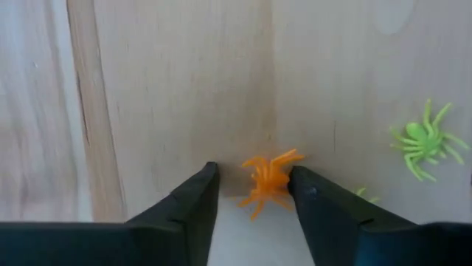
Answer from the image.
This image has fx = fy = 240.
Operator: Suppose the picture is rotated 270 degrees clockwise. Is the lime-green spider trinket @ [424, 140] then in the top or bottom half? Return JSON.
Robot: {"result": "top"}
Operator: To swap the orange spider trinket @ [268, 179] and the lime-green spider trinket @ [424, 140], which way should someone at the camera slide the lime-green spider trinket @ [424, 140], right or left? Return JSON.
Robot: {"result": "left"}
